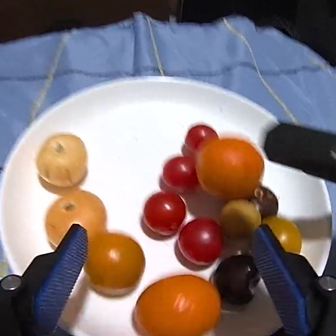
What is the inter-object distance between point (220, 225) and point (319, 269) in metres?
0.076

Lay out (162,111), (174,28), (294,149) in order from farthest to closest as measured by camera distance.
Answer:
(174,28) > (162,111) > (294,149)

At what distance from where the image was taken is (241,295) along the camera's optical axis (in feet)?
0.481

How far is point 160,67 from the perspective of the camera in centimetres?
35.6

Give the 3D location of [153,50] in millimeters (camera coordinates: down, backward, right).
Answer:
(-174, -378, -22)

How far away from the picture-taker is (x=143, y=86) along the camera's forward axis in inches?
10.73

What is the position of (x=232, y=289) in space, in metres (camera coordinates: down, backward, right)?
(0.073, -0.148, 0.039)

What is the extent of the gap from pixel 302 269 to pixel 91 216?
12.6 cm

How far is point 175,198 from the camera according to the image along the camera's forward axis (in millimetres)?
184

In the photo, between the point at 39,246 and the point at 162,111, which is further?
the point at 162,111

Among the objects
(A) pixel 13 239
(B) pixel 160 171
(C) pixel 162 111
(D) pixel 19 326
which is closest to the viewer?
(D) pixel 19 326

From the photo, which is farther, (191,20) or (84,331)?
(191,20)

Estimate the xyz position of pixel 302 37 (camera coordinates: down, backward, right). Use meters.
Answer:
(-0.665, -1.159, 0.691)

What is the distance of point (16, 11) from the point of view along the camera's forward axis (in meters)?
0.861

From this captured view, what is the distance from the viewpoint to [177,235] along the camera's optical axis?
19.5cm

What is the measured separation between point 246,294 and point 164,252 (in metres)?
0.066

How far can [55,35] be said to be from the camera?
1.319 ft

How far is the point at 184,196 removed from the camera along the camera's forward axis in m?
0.219

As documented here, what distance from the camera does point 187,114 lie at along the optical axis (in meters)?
0.278

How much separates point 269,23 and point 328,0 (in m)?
0.395

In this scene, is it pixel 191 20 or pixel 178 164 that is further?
pixel 191 20

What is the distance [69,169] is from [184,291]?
4.81 inches

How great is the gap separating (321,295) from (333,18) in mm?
1582
